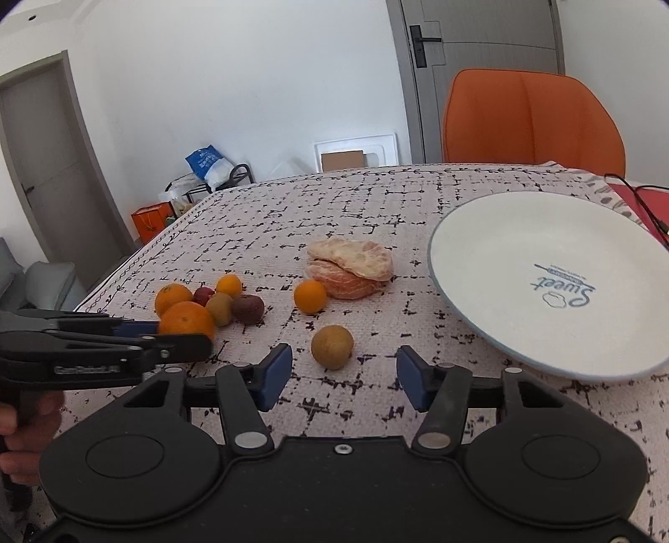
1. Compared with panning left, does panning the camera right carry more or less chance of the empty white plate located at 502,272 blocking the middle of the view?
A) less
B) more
B)
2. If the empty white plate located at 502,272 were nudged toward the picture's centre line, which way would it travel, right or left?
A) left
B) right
A)
